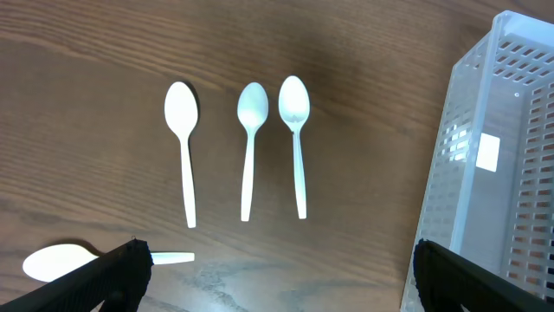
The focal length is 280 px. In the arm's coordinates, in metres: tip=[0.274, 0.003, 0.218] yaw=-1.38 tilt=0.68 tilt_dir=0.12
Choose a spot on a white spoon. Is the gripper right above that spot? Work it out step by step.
White spoon: at (182, 108)
Where the gripper would land: (264, 230)
Gap right in the picture ≈ -0.101 m
Gap up in the picture ≈ 0.139 m
Picture right, in the arm's axes = (cos(yaw), sin(yaw)) = (cos(-1.38), sin(-1.38)) = (0.190, -0.982)
Picture up, in the arm's axes = (-sin(yaw), cos(yaw)) = (0.982, 0.190)
Move = gap right · picture right + gap up · picture up = -0.101 · (0.190, -0.982) + 0.139 · (0.982, 0.190) = (0.117, 0.126) m
Goal = tip + move = (0.274, 0.003) + (0.117, 0.126) = (0.391, 0.129) m
Distance to move = √(0.117² + 0.126²) = 0.172 m
Lined up (within 0.02 m)? 0.172 ≥ 0.02, so no
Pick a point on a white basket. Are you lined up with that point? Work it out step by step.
White basket: at (487, 216)
Where the gripper would land: (264, 230)
Gap right in the picture ≈ 0.266 m
Gap up in the picture ≈ 0.019 m
Picture right, in the arm's axes = (cos(yaw), sin(yaw)) = (cos(-1.38), sin(-1.38)) = (0.190, -0.982)
Picture up, in the arm's axes = (-sin(yaw), cos(yaw)) = (0.982, 0.190)
Move = gap right · picture right + gap up · picture up = 0.266 · (0.190, -0.982) + 0.019 · (0.982, 0.190) = (0.069, -0.258) m
Goal = tip + move = (0.274, 0.003) + (0.069, -0.258) = (0.343, -0.255) m
Distance to move = √(0.069² + (-0.258)²) = 0.267 m
Lined up (within 0.02 m)? 0.267 ≥ 0.02, so no
